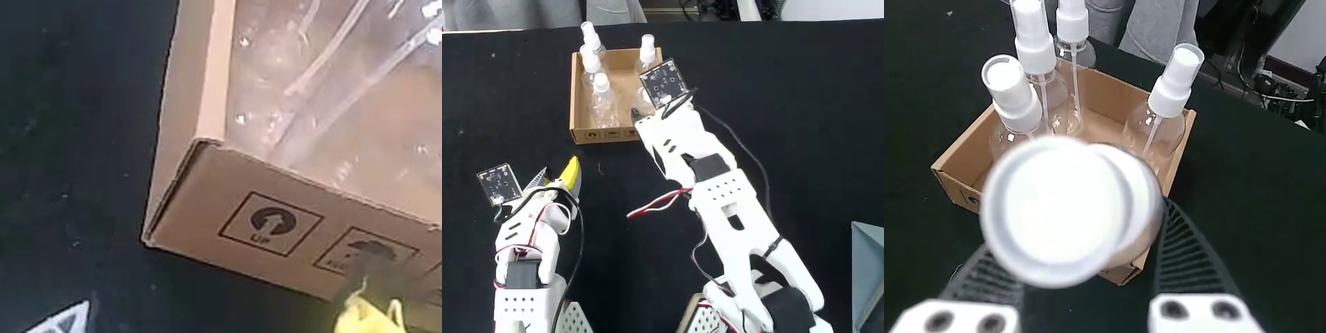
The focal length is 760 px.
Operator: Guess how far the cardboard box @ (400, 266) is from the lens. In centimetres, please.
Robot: 22.7 centimeters
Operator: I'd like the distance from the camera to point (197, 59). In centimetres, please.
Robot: 22.9 centimeters
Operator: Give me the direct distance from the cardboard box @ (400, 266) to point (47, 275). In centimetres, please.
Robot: 10.3 centimeters
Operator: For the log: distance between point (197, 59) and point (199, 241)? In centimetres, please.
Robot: 5.4 centimeters
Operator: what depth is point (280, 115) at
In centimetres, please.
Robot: 29.0 centimeters
